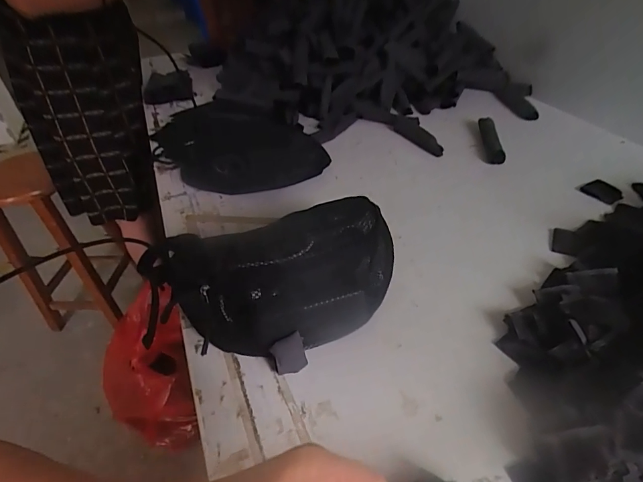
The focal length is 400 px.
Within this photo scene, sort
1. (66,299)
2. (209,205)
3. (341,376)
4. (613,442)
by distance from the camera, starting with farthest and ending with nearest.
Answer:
(66,299) → (209,205) → (341,376) → (613,442)

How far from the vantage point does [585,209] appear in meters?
0.612

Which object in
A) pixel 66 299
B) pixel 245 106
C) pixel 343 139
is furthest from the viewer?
pixel 66 299

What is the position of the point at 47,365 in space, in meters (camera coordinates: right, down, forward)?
(-1.107, 0.503, 1.612)

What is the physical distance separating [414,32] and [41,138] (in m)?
1.057

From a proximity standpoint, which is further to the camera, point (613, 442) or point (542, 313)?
point (542, 313)

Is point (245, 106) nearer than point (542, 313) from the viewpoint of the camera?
No

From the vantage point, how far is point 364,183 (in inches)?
28.70

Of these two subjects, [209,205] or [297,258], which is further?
[209,205]

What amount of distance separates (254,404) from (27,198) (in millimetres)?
1160

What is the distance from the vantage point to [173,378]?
3.361 feet

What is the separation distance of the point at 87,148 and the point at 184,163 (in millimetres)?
479

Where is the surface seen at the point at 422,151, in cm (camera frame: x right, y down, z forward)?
(19.8, -17.5, 78.1)

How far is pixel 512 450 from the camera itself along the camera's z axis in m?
0.364

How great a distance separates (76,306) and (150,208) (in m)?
0.631

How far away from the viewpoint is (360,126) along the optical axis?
0.906 metres

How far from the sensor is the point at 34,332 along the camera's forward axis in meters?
1.626

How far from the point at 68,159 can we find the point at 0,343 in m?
1.024

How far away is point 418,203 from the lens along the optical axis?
2.221 ft

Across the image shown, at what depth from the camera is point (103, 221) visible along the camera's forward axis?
1.281 metres

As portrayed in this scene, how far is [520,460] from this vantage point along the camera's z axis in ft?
1.158

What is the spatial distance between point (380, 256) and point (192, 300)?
214mm

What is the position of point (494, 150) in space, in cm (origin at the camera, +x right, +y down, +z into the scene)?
(31.5, -16.4, 72.4)
